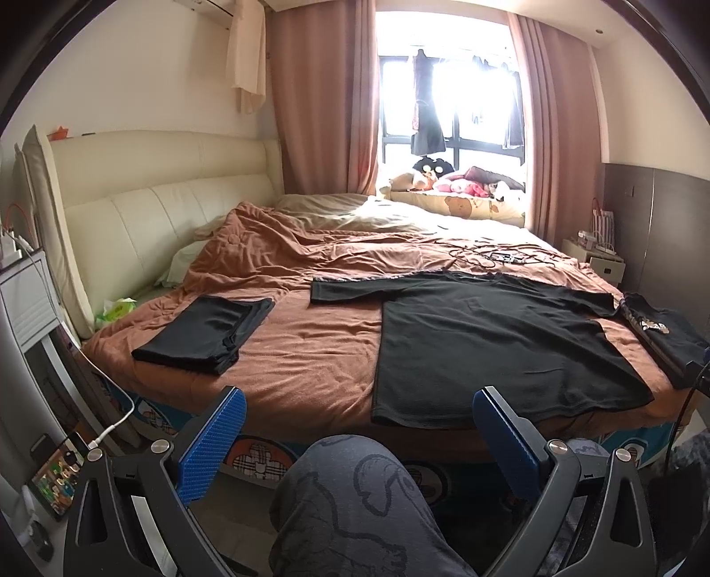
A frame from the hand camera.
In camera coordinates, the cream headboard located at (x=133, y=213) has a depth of 0.67 m.
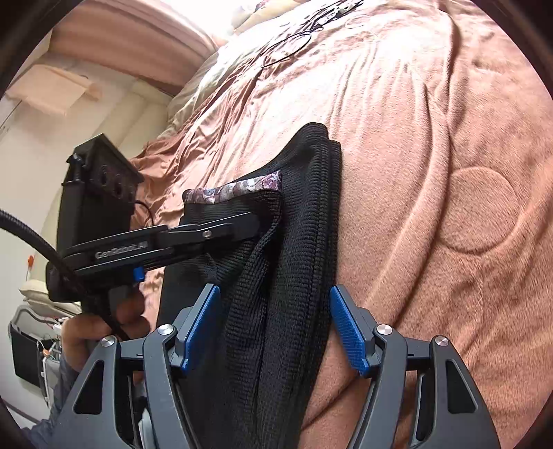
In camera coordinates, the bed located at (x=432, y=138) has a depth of 0.10 m.
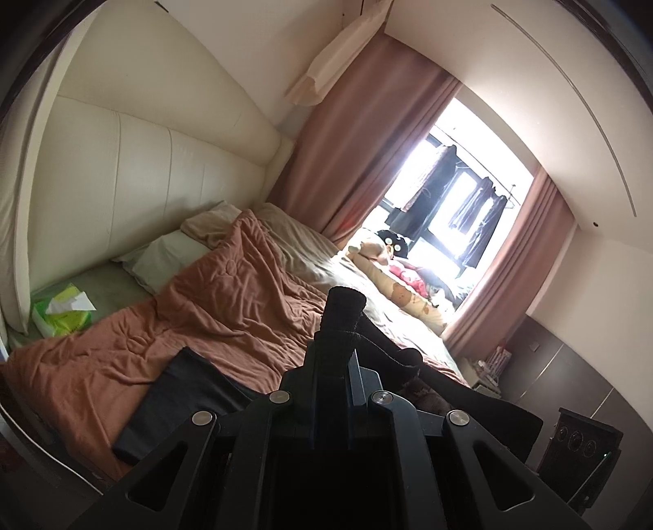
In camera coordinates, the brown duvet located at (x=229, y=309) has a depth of 0.64 m.
